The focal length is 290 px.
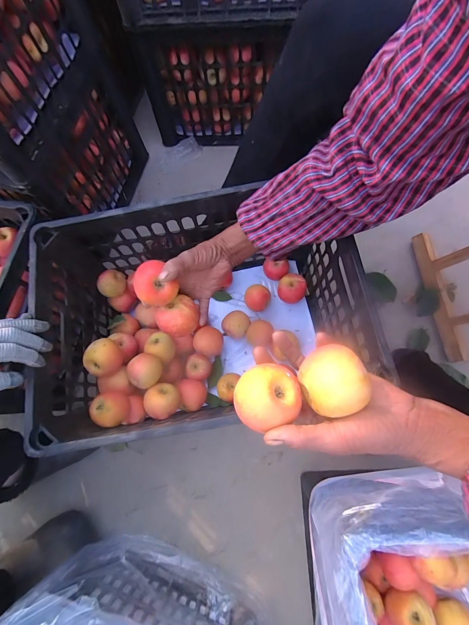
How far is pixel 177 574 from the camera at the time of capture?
1.661ft

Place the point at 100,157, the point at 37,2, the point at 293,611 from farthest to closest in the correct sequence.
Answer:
the point at 100,157 → the point at 293,611 → the point at 37,2

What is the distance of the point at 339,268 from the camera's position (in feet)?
1.487

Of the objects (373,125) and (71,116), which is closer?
(373,125)

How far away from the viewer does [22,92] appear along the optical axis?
0.437 meters

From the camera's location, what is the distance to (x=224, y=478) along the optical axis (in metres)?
0.578

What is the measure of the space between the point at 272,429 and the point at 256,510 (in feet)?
1.405

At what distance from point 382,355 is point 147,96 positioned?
2.756ft

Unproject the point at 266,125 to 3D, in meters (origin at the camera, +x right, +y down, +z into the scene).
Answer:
(0.044, -0.258, 0.403)

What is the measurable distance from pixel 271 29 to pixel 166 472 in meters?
0.866

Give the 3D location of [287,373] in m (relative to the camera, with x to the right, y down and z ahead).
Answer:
(0.047, 0.054, 0.254)

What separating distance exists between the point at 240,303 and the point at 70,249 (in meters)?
0.352

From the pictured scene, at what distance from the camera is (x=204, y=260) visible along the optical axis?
417mm

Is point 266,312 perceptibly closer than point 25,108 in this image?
No

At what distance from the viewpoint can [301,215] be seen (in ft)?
1.195

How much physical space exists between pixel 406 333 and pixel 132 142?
799 millimetres

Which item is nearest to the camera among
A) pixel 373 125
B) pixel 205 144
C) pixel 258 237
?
pixel 373 125

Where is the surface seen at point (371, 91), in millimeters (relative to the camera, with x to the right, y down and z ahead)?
(118, -190, 252)

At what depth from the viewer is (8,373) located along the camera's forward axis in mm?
353

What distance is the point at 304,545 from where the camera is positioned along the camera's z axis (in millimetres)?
530

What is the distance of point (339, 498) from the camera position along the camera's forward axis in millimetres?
380

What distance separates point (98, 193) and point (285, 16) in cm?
49.0

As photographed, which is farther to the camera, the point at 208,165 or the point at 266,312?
the point at 208,165
